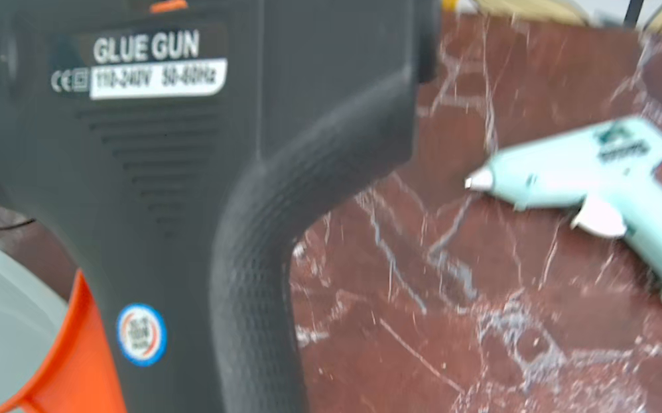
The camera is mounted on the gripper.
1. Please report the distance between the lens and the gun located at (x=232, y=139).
68 millimetres
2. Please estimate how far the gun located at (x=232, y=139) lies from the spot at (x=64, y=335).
55 millimetres
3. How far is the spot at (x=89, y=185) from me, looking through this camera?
73 millimetres
